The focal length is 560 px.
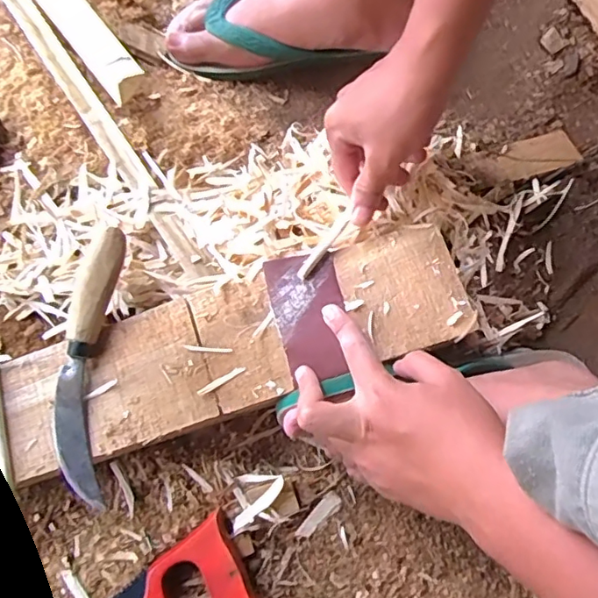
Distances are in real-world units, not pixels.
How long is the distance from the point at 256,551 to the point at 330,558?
6.0cm

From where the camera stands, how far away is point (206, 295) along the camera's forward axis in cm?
43.2

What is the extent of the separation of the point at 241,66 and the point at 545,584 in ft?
1.54

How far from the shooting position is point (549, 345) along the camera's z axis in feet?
1.59

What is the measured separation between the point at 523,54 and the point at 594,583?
1.527 ft

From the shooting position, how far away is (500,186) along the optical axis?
1.562ft

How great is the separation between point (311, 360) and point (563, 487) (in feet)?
0.66

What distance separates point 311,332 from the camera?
0.42 m

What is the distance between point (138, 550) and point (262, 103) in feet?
1.33

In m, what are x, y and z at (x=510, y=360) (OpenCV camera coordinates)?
(0.174, 0.051, 0.459)

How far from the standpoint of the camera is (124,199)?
464 mm

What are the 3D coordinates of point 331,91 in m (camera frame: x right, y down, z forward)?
(0.031, -0.203, 0.545)

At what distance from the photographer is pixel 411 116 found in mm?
371

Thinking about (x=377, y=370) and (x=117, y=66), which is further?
(x=117, y=66)

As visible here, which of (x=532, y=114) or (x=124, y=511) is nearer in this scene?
(x=124, y=511)

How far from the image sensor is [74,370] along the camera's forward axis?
40.5 cm

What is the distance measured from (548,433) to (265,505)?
24.3 cm

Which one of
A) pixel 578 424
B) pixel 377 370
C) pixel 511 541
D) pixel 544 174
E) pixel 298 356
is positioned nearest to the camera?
pixel 578 424

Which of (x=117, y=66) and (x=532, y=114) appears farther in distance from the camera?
(x=532, y=114)

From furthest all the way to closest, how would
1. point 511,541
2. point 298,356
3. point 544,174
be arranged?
1. point 544,174
2. point 298,356
3. point 511,541

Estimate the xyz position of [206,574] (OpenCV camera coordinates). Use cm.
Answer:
(-6.8, 20.3, 41.1)

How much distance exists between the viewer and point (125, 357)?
418mm

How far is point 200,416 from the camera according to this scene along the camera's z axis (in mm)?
406
